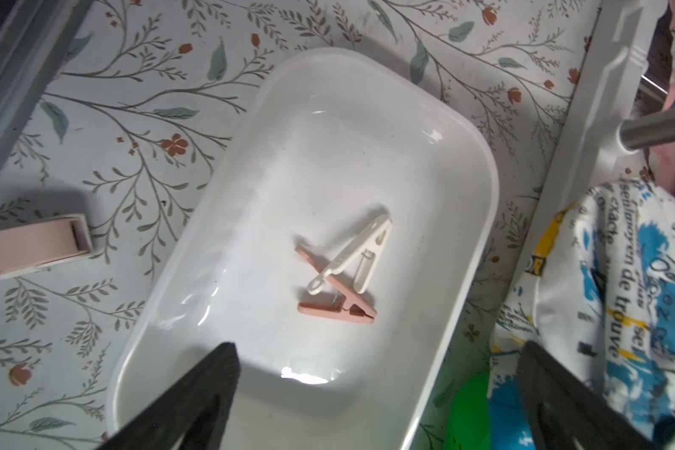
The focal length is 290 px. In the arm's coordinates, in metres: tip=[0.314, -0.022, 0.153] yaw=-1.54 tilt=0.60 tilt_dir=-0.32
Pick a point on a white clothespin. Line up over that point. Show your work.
White clothespin: at (352, 250)
Going straight down, the gripper lands at: (340, 283)
Error right in the image: about 0.009 m
Error up in the image: about 0.024 m
Image right, in the arm's axes = (cos(yaw), sin(yaw)) = (cos(-1.54), sin(-1.54)) = (0.031, -1.000)
Image up, in the arm's axes = (-sin(yaw), cos(yaw)) = (1.000, 0.031)
Move = error right * image right + error up * image up = 0.009 * (0.031, -1.000) + 0.024 * (1.000, 0.031) = (0.024, -0.008) m
New position = tip + move = (0.314, -0.022) + (0.024, -0.008) = (0.338, -0.030) m
Length of the move = sqrt(0.024^2 + (-0.008)^2) = 0.025 m
Lined up to begin with (within 0.02 m)? 0.025 >= 0.02, so no
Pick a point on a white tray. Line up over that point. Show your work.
White tray: at (477, 152)
Going straight down, the gripper lands at: (340, 283)
Error right in the image: about 0.088 m
Error up in the image: about 0.085 m
Image right, in the arm's axes = (cos(yaw), sin(yaw)) = (cos(-1.54), sin(-1.54)) = (0.031, -1.000)
Image up, in the arm's axes = (-sin(yaw), cos(yaw)) = (1.000, 0.031)
Move = error right * image right + error up * image up = 0.088 * (0.031, -1.000) + 0.085 * (1.000, 0.031) = (0.088, -0.085) m
New position = tip + move = (0.314, -0.022) + (0.088, -0.085) = (0.402, -0.107) m
Length of the move = sqrt(0.088^2 + (-0.085)^2) = 0.122 m
Lined up to begin with (within 0.02 m)? 0.122 >= 0.02, so no
